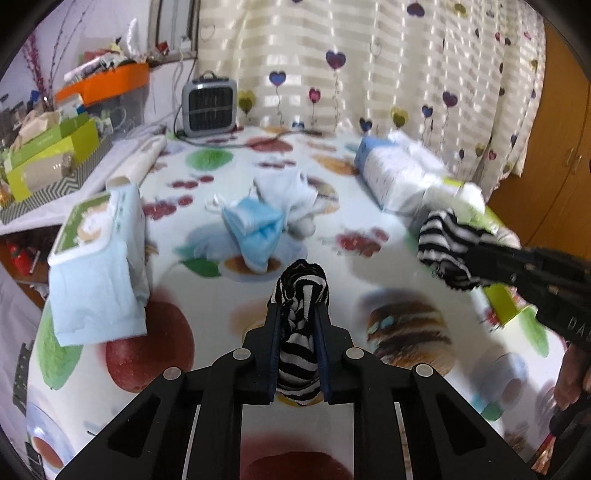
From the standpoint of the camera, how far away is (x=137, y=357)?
130 millimetres

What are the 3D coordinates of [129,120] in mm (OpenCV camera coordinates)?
(-481, -380, 447)

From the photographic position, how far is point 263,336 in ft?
0.30

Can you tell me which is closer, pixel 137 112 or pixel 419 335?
pixel 419 335

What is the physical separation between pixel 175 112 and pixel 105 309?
2.218ft

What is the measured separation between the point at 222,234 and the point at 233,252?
0.03m

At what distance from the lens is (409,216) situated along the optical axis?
297mm

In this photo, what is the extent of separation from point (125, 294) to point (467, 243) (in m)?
0.23

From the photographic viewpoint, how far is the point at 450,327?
180 millimetres

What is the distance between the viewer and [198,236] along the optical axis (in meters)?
0.22

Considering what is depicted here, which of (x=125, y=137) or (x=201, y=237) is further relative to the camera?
(x=125, y=137)

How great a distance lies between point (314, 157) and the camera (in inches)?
15.43

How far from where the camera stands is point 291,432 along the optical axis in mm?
114

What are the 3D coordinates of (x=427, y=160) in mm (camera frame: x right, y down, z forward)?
(187, -128, 262)

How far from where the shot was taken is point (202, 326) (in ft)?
0.53

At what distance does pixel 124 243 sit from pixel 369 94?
73.1 centimetres

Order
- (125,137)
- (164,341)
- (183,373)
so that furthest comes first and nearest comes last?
(125,137)
(164,341)
(183,373)

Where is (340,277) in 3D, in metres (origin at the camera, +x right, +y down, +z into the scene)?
(0.043, 0.024, 0.210)

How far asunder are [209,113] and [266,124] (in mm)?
226

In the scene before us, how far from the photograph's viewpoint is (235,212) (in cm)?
18.7

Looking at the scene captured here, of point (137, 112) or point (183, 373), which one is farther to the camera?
point (137, 112)

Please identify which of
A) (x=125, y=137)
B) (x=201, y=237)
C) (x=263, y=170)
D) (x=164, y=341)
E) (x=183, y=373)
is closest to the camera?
(x=183, y=373)

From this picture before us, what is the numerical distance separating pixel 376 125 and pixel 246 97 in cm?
42.5
